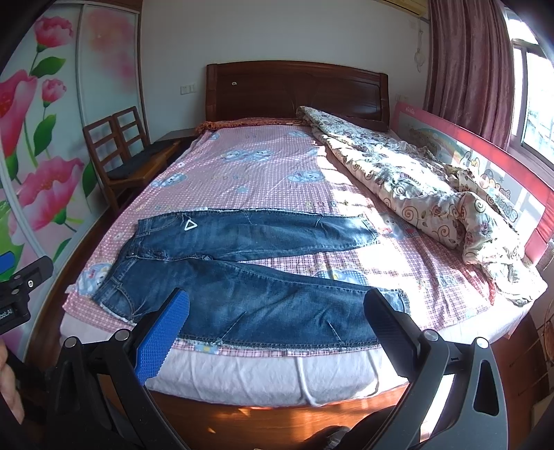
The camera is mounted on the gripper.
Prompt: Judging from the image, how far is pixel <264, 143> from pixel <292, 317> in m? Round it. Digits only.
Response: 1.1

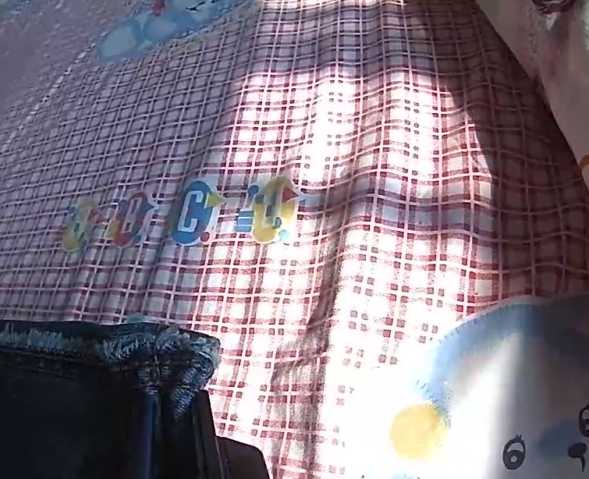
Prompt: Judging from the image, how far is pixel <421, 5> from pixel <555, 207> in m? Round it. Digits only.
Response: 0.2

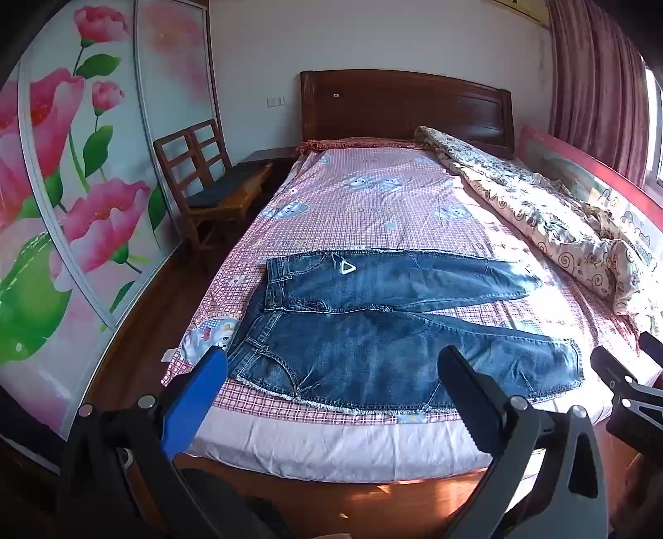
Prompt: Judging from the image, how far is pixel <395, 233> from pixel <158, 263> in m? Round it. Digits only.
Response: 1.4

